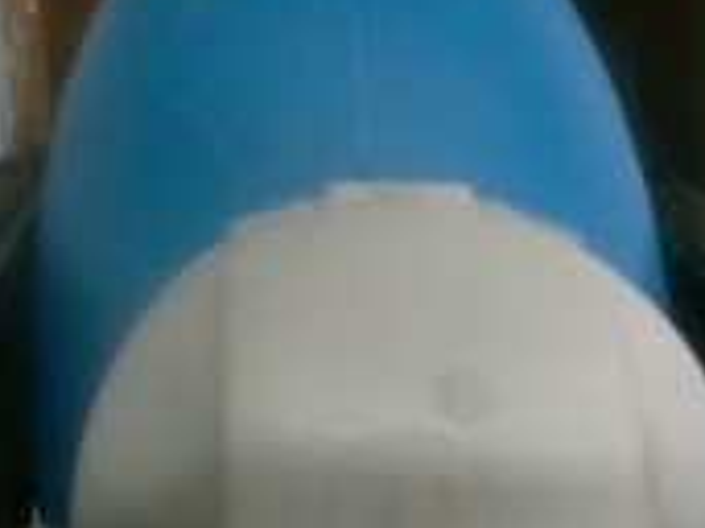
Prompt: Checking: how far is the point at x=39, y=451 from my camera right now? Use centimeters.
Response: 8.0 cm

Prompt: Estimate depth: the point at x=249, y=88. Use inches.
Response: 2.9 in

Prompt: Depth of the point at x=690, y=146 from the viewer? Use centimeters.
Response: 13.0 cm

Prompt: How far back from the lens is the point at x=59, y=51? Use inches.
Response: 5.0 in

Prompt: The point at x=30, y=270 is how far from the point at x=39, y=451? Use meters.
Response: 0.016 m

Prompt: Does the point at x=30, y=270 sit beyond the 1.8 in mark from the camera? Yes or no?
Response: Yes

